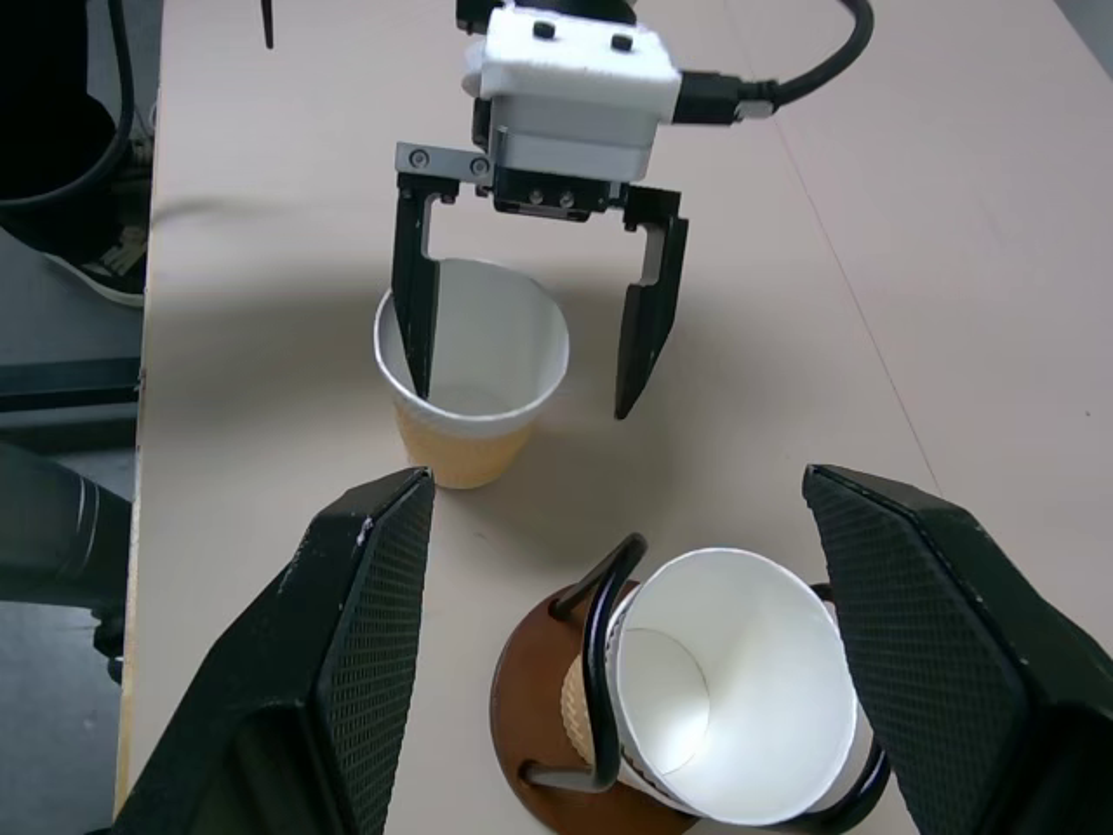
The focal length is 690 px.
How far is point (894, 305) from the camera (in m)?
0.444
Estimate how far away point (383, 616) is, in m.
0.075
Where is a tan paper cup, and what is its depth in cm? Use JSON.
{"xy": [499, 348], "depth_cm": 29.7}
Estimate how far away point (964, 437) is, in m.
0.408
